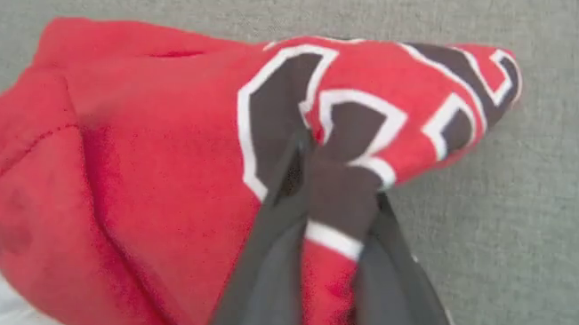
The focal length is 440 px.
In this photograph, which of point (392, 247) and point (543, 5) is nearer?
point (392, 247)

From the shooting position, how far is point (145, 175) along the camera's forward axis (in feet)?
0.413

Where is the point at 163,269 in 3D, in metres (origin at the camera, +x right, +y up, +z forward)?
(-0.033, -0.028, 0.122)

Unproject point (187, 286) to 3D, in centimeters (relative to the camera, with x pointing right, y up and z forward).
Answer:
(-2.6, -3.1, 11.9)

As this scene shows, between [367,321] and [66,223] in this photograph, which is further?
[66,223]

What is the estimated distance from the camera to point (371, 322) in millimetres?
67

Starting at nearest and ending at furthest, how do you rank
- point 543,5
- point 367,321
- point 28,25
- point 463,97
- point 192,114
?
point 367,321 < point 463,97 < point 192,114 < point 543,5 < point 28,25

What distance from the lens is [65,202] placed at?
0.407 feet

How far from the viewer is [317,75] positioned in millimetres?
102

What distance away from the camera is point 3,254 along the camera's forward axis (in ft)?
0.458

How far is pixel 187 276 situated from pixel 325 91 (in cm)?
6.0

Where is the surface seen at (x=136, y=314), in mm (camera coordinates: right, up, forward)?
(-41, -41, 128)

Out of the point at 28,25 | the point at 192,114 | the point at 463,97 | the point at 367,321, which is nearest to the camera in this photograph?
the point at 367,321

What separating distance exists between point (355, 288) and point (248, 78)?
0.066 m

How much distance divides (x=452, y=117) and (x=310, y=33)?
0.104 m

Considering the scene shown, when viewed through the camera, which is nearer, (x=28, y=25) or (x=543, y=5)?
(x=543, y=5)

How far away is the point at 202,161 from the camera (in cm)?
12.0

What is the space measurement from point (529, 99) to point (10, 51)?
0.285 meters

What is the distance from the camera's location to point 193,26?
0.211 m

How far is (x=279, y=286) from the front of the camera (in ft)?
0.229

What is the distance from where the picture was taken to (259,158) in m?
0.113

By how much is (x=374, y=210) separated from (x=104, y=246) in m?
0.082
